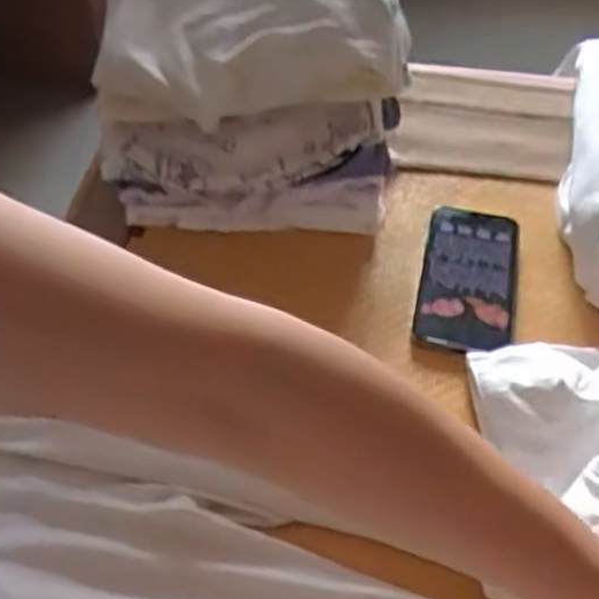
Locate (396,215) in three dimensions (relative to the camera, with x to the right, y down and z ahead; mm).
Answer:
(84, -73, 682)

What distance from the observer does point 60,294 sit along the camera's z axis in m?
0.232

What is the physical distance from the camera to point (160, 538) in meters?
0.466

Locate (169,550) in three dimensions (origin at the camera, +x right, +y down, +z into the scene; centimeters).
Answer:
(-7.5, 14.4, 46.3)

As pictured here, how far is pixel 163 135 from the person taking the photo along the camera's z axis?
0.609m

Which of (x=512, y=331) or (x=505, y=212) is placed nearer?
(x=512, y=331)

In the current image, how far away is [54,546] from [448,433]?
0.280m

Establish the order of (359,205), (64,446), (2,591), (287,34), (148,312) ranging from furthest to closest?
(359,205)
(287,34)
(64,446)
(2,591)
(148,312)

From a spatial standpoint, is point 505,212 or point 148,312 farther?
point 505,212

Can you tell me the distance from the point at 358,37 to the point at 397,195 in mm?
184

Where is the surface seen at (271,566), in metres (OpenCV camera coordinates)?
(-0.016, 0.152, 0.459)

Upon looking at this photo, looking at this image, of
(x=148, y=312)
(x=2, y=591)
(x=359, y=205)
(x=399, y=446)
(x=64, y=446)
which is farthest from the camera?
(x=359, y=205)

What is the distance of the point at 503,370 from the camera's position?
0.536 meters

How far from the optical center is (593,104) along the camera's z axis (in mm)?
713

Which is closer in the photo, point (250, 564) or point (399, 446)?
point (399, 446)

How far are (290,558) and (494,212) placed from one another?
363 mm

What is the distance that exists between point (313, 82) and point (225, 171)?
100 mm

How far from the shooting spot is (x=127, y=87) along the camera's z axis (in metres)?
0.562

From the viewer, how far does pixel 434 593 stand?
45.2cm

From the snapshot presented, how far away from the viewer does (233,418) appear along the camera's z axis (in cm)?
27.7

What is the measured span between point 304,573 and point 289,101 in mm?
330

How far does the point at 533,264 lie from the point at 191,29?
32.9 centimetres

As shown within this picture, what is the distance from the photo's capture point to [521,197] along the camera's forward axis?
0.698 metres
